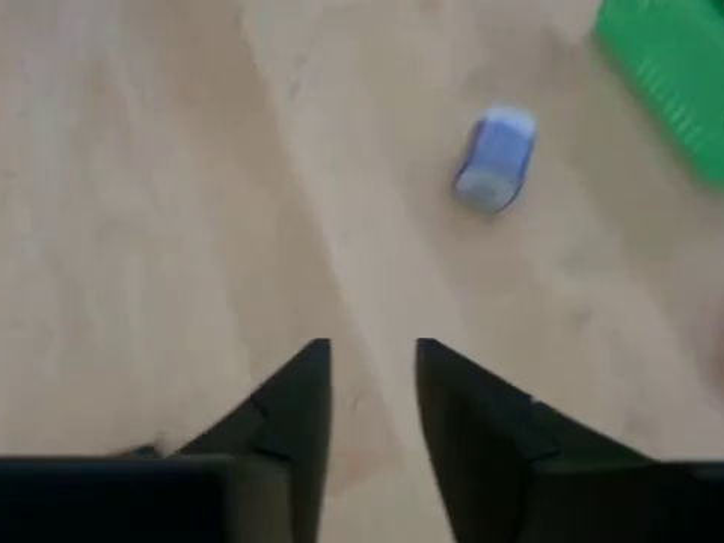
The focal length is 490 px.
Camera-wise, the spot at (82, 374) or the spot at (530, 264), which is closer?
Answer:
the spot at (82, 374)
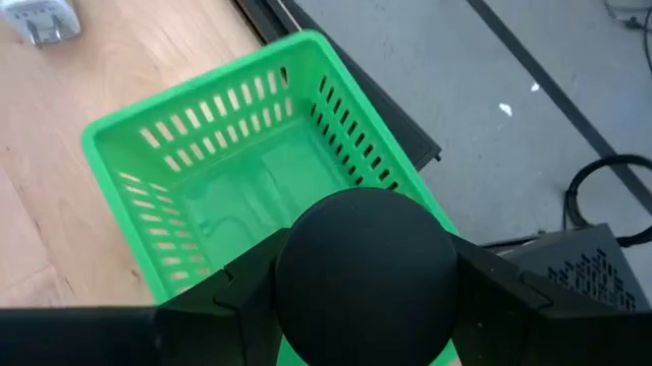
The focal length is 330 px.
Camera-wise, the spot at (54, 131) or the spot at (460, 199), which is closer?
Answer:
the spot at (54, 131)
